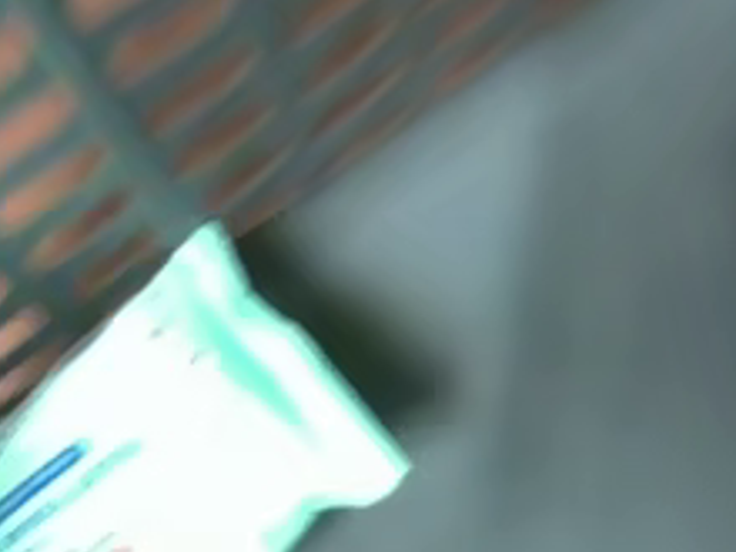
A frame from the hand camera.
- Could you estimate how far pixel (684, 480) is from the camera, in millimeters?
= 307
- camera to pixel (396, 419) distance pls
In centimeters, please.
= 31.1
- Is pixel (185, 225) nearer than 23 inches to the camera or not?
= Yes.
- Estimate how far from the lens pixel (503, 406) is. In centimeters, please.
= 31.2
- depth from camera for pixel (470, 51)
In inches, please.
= 12.1
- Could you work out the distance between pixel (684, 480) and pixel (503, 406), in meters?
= 0.057
